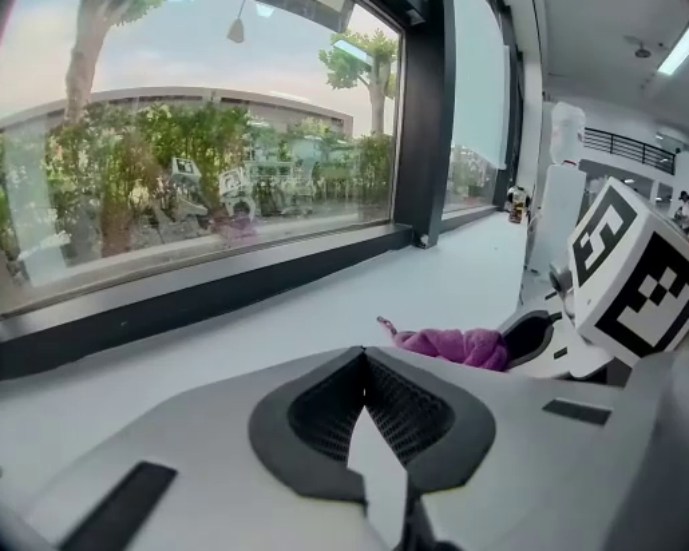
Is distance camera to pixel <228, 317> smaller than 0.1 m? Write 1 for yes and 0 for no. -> 0
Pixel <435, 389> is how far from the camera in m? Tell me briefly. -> Estimated at 0.066 m.
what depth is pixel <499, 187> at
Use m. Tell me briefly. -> Maybe 1.415 m.
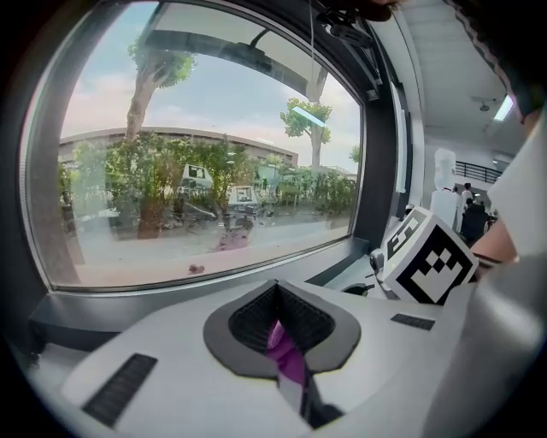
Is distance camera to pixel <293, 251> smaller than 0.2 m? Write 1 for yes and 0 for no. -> 0
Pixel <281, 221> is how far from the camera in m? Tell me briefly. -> Estimated at 0.280 m.
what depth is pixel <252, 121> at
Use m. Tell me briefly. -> Maybe 0.195 m.
